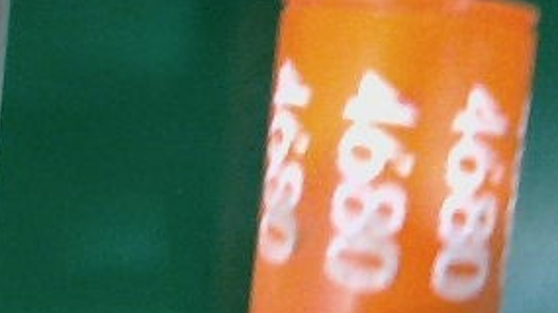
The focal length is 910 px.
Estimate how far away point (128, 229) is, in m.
0.18
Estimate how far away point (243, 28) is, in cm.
17.9
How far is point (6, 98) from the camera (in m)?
0.17
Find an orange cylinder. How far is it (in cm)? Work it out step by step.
Pixel: (404, 77)
Opposite edges: (260, 208), (505, 237)
Size in pixels = sqrt((505 - 260)**2 + (237 - 208)**2) = 247 px
Actual size ~ 4.4 cm
Depth = focal length * actual size / size in pixels = 910 * 4.4 / 247 = 16.2 cm
